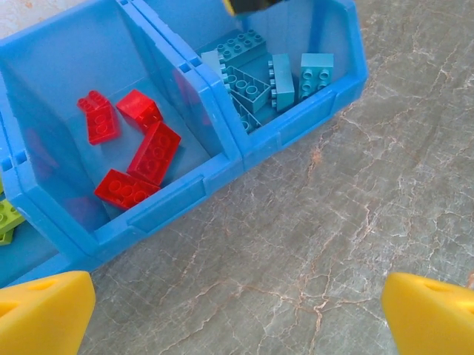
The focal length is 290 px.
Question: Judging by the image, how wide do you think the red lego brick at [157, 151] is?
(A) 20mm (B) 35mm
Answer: (B) 35mm

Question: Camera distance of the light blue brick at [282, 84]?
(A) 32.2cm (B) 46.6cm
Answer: (A) 32.2cm

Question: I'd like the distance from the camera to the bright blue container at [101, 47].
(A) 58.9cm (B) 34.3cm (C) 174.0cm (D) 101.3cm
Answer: (B) 34.3cm

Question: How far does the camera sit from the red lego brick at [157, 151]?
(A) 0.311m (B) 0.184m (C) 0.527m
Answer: (A) 0.311m

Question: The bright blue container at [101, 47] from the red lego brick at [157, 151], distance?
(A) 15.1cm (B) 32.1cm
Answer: (A) 15.1cm

